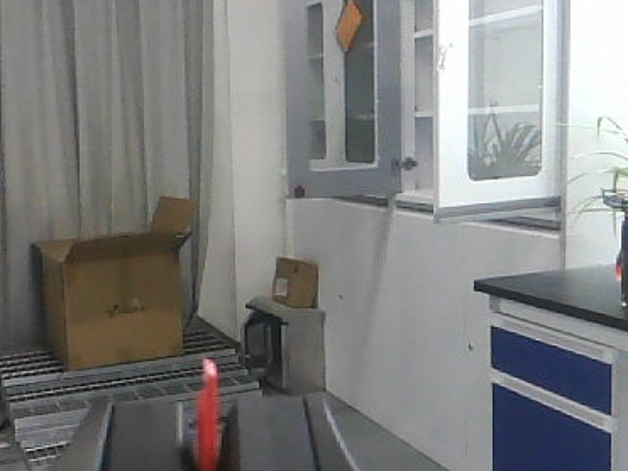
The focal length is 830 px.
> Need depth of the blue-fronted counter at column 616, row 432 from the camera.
180.2 centimeters
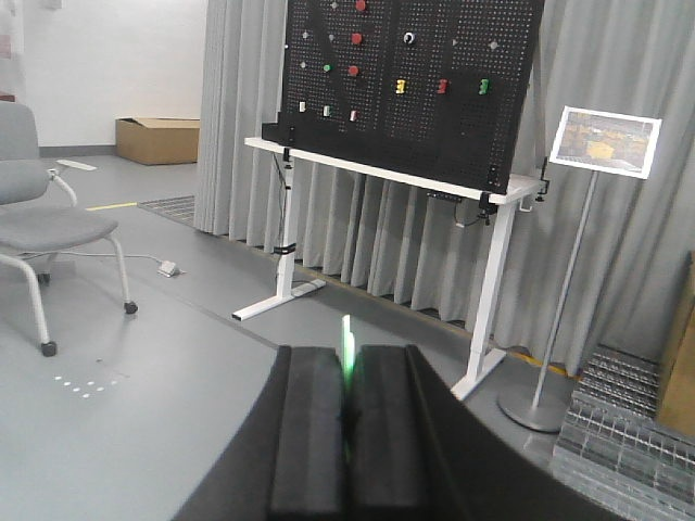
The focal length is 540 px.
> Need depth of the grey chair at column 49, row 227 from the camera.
209.3 centimeters
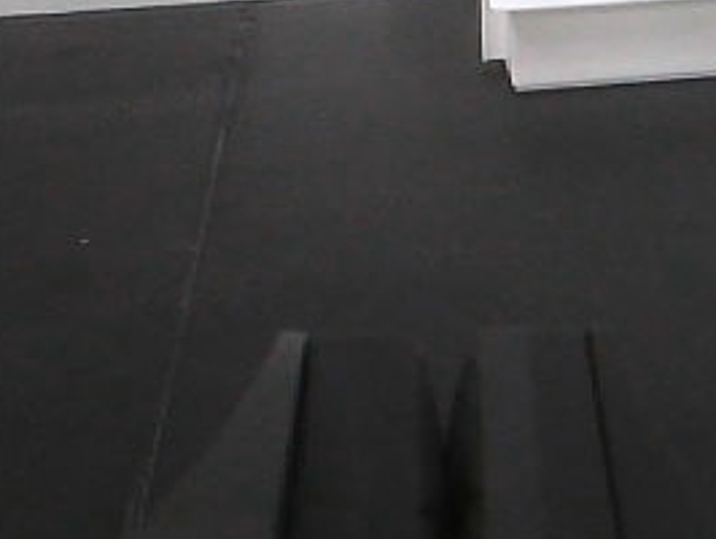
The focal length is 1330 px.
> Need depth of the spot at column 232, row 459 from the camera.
9.9 centimeters
